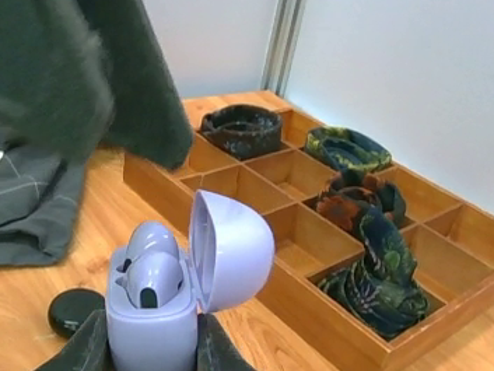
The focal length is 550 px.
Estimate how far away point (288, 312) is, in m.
0.46
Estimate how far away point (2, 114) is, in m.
0.09
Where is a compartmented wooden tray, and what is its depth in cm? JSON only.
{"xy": [475, 273], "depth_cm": 49.3}
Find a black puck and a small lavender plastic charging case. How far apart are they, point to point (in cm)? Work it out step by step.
Black puck: pixel (70, 307), depth ≈ 42.5 cm
Small lavender plastic charging case: pixel (227, 266), depth ≈ 11.3 cm
Offset in the image plane ≈ 10.3 cm
Depth offset = 42.5 − 11.3 = 31.2 cm
Straight-line distance = √(offset in the image plane² + depth offset²) = √(10.3² + 31.2²) = 32.9 cm
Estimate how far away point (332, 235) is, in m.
0.51
